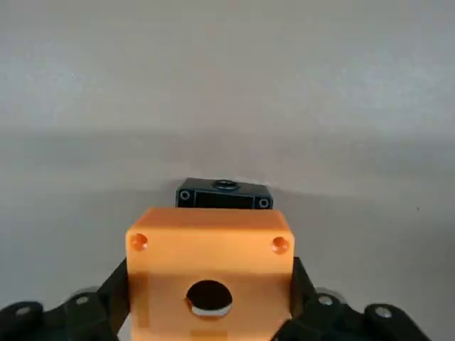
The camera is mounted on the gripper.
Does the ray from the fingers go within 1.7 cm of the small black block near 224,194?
no
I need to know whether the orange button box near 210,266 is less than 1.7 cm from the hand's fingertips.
no
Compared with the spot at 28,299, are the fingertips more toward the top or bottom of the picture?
top
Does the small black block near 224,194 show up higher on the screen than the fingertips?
yes
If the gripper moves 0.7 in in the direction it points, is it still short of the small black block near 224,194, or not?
yes
